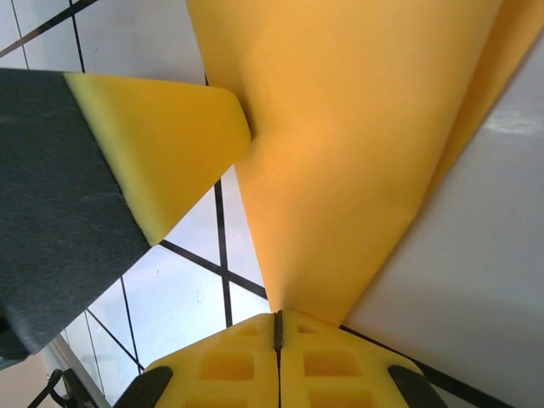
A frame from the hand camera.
Q: distance between the paper near (x=357, y=144) and pixel (x=257, y=341)? -> About 0.047m, straight-line.
Pixel (x=294, y=361) to pixel (x=371, y=291), how far? -> Straight line: 0.025m.
Is the gap between the camera and pixel (x=371, y=291) smaller than 0.03m? Reply YES or NO. -> NO
In this picture, how far from the camera is the paper near (x=357, y=144)? -> The camera is 0.069m from the paper near (x=357, y=144).
How much is the distance from pixel (x=55, y=285) to pixel (x=494, y=355)? -> Around 0.084m.
What is the depth value of pixel (x=464, y=336)? -> About 0.065m from the camera.
Tell me how far into the scene pixel (x=257, y=341) sits, measured from the camera. -> I'd say 0.073m.
